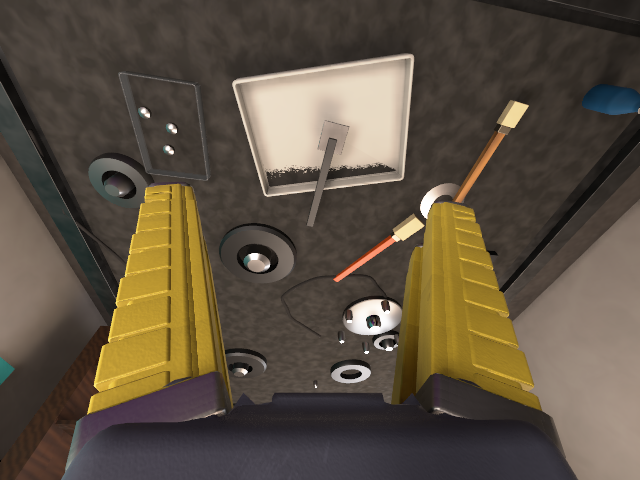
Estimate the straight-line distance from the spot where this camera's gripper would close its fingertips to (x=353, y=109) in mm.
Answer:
663

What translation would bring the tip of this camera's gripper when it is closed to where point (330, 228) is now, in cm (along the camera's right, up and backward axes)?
(4.2, 3.4, -80.2)

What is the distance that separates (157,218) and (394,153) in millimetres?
784

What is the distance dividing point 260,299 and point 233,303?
5.22 inches

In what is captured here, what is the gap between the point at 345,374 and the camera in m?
1.679

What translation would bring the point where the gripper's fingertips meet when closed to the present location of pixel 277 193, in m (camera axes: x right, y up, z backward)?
(-0.131, 0.138, -0.663)

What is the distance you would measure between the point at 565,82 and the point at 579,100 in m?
0.078

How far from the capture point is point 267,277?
1057 millimetres

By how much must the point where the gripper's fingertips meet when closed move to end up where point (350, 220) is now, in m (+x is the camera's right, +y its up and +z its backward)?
(0.114, 0.062, -0.782)

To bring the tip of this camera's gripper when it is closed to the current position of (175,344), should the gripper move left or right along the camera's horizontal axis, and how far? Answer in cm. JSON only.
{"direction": "left", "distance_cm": 3.1}

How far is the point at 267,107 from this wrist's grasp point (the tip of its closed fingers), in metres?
0.664

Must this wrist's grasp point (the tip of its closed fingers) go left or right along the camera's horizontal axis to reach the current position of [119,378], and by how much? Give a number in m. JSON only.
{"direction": "left", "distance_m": 0.039}

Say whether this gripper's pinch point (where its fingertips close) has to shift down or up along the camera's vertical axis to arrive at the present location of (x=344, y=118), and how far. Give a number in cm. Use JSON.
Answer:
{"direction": "up", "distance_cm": 33.1}

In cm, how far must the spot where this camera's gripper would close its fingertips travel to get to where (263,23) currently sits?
66.8

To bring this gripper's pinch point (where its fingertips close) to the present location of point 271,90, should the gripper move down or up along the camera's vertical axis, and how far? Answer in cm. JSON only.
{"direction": "up", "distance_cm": 38.2}

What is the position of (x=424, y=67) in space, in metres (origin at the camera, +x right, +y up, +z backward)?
(0.264, 0.436, -0.646)

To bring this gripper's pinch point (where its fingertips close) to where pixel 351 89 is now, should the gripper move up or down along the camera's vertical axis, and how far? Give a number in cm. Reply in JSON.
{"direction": "up", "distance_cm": 38.7}

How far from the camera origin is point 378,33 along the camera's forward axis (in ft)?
1.975

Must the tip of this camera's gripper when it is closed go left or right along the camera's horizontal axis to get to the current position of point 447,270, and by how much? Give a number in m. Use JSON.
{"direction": "right", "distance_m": 0.049}

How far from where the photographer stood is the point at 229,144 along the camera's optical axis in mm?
751
